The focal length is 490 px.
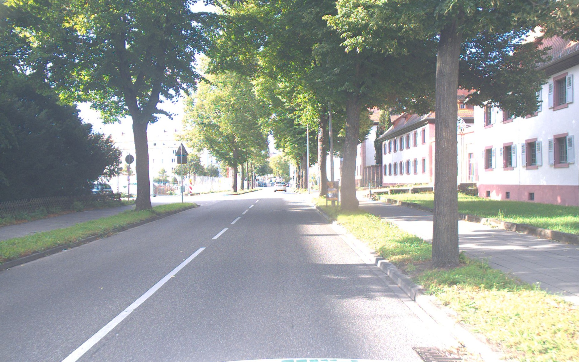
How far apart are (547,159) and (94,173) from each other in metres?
25.3

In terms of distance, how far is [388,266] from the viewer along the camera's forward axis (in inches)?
322

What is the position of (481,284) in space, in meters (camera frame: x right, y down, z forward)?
(2.33, 1.26, 6.05)

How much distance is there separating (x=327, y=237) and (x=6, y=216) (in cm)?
1146

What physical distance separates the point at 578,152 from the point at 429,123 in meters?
25.0

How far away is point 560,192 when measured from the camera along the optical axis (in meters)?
26.2

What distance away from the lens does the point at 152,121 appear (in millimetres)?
20233

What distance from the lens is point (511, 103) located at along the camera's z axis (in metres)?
15.9

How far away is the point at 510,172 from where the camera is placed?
32021 mm

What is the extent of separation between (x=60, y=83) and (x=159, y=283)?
1712cm

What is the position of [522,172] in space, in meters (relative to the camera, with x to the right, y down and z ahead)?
(14.28, -0.34, 30.41)

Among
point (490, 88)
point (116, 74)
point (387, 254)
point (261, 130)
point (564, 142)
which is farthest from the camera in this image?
point (261, 130)

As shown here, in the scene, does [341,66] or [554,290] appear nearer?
[554,290]

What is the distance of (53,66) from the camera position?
65.2ft

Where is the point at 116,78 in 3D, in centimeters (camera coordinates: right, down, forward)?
(-704, -376, 1929)

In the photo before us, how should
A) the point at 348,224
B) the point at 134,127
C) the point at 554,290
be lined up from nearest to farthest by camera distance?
the point at 554,290, the point at 348,224, the point at 134,127

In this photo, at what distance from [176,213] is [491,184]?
22827 millimetres

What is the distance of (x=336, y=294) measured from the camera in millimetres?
6587

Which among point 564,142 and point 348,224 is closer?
point 348,224

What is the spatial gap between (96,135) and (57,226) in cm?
1343

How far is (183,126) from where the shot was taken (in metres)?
55.1

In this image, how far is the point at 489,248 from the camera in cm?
965

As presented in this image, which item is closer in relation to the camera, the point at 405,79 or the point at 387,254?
the point at 387,254
